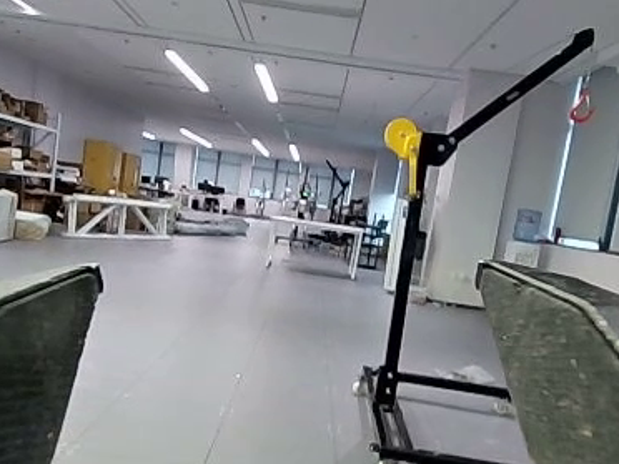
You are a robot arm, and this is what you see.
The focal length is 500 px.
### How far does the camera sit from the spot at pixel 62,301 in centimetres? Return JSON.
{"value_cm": 8.2}

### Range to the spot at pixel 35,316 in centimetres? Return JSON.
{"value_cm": 7.4}

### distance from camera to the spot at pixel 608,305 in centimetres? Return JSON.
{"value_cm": 7.3}

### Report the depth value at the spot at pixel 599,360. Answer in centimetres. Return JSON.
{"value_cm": 6.8}

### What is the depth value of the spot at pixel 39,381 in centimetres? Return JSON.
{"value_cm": 7.5}

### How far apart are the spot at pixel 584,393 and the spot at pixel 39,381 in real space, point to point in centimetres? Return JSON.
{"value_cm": 7.9}

